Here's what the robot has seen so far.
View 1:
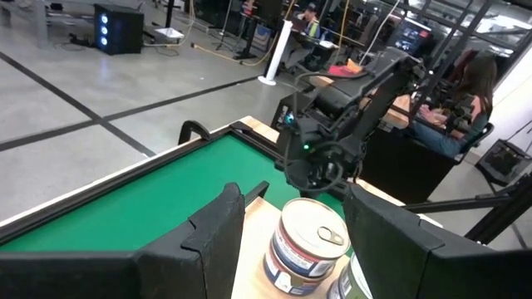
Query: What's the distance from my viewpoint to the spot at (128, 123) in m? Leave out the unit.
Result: 2.22
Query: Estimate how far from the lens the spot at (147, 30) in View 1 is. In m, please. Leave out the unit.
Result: 4.01
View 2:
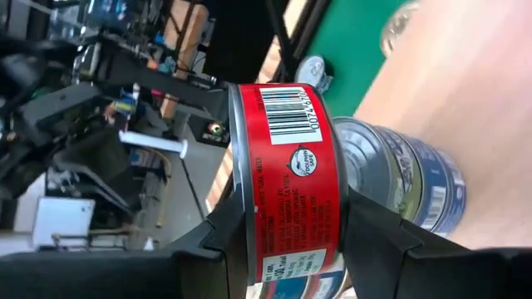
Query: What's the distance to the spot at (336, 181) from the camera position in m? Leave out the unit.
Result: 0.09
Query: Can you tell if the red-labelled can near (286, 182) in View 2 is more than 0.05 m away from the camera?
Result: Yes.
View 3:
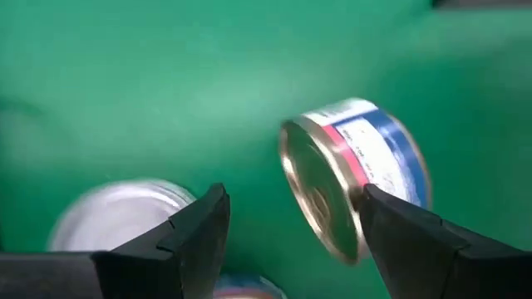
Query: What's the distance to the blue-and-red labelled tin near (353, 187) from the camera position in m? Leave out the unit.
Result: 0.11
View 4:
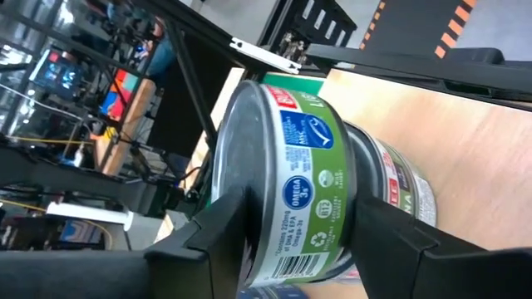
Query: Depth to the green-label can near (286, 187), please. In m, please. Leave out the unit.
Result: 0.08
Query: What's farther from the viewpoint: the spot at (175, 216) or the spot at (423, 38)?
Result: spot at (423, 38)
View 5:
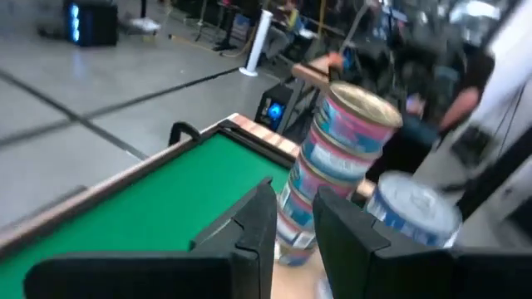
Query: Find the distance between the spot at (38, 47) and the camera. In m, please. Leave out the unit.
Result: 2.83
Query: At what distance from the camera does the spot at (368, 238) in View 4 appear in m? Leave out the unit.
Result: 0.08
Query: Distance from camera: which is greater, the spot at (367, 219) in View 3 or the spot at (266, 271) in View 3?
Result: spot at (266, 271) in View 3
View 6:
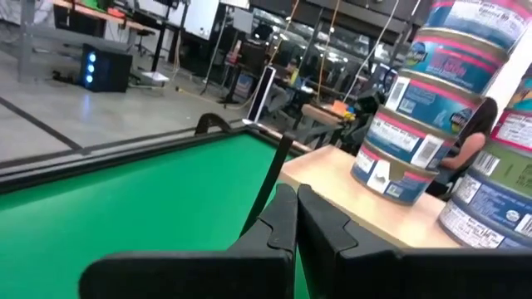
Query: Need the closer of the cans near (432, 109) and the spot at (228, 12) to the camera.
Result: cans near (432, 109)
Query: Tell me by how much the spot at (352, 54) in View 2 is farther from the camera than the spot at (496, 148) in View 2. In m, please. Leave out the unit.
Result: 0.34
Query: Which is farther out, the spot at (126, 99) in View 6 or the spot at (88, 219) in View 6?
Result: spot at (126, 99) in View 6
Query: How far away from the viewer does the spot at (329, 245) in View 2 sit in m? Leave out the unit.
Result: 0.09
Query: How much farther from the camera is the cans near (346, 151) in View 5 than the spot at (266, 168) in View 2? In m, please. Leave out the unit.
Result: 0.19
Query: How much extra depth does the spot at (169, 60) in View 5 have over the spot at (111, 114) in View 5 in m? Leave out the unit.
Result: 1.44
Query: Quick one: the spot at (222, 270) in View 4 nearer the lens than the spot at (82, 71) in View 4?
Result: Yes.
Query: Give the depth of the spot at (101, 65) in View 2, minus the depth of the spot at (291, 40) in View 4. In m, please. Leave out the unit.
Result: -0.10
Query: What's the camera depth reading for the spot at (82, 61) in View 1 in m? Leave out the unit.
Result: 2.86
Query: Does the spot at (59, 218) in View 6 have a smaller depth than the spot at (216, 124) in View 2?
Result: Yes.
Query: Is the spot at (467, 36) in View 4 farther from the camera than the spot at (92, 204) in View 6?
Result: Yes.
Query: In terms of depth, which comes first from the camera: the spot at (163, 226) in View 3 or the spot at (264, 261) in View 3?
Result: spot at (163, 226) in View 3
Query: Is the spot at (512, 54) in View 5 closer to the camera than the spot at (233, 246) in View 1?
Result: No.
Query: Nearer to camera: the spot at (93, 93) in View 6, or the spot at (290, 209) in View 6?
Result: spot at (290, 209) in View 6
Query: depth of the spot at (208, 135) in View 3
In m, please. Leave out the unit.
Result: 0.19
